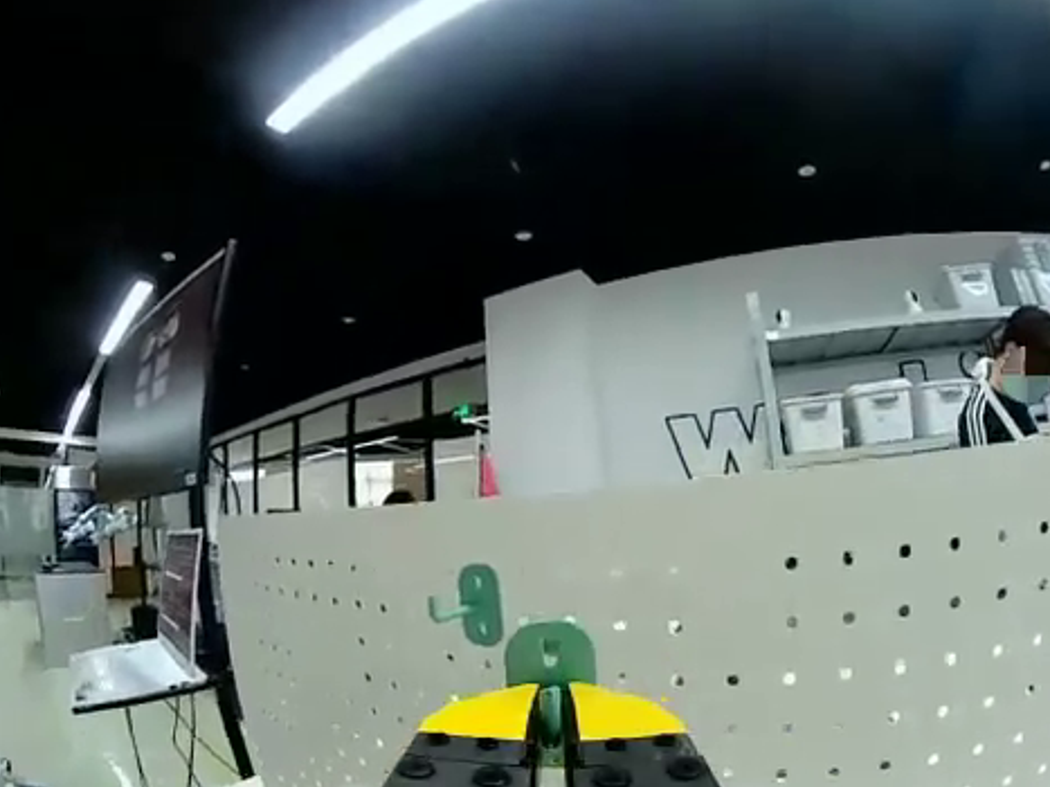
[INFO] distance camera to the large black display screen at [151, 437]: 56.6 cm
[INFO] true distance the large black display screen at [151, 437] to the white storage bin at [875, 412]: 229.9 cm
